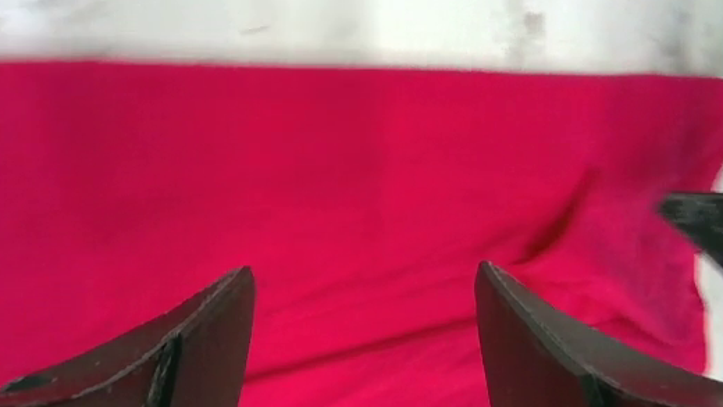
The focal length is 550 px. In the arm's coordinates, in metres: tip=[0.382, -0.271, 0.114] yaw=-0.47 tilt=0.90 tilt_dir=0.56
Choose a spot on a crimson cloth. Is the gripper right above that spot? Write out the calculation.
Crimson cloth: at (89, 189)
Going straight down, the gripper lands at: (240, 228)
Offset right in the image: about -0.056 m
Offset up in the image: about 0.021 m
Image right, in the arm's axes = (cos(yaw), sin(yaw)) = (cos(-0.47), sin(-0.47)) = (0.892, -0.453)
Image up, in the arm's axes = (-sin(yaw), cos(yaw)) = (0.453, 0.892)
Move = offset right * image right + offset up * image up = -0.056 * (0.892, -0.453) + 0.021 * (0.453, 0.892) = (-0.040, 0.044) m
Goal = tip + move = (0.382, -0.271) + (-0.040, 0.044) = (0.342, -0.227) m
Length of the move = sqrt((-0.040)^2 + 0.044^2) = 0.059 m
Lined up (within 0.02 m)? 0.059 >= 0.02, so no
